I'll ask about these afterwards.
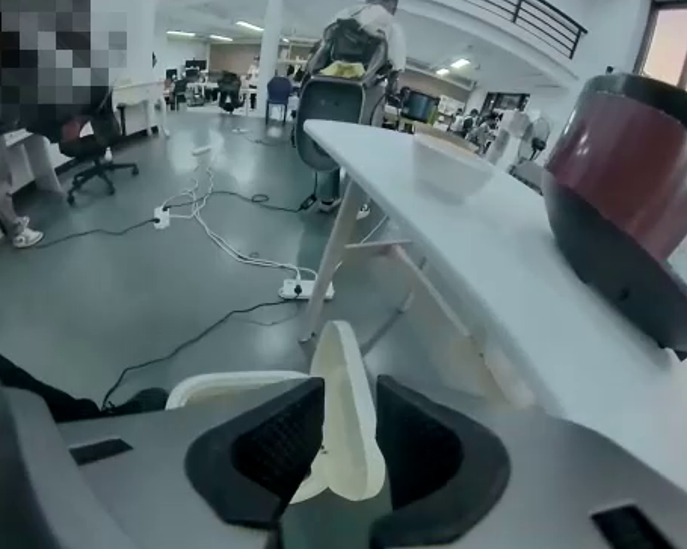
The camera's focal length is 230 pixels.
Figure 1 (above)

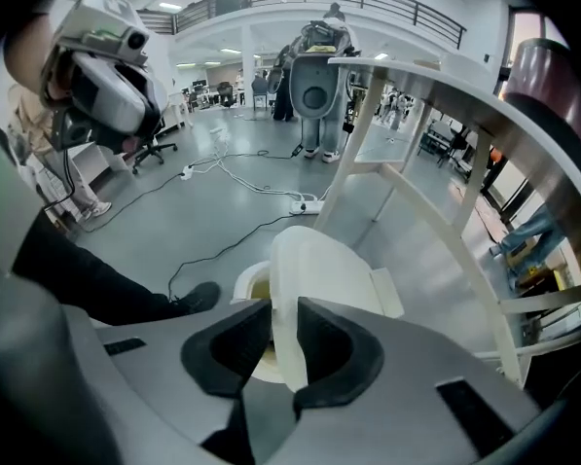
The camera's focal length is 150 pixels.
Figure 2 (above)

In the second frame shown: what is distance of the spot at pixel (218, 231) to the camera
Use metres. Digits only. 0.8
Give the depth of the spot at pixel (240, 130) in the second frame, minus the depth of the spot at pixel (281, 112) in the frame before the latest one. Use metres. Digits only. -1.8
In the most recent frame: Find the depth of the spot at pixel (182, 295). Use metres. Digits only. 0.6
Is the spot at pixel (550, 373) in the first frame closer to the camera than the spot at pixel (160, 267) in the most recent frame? yes
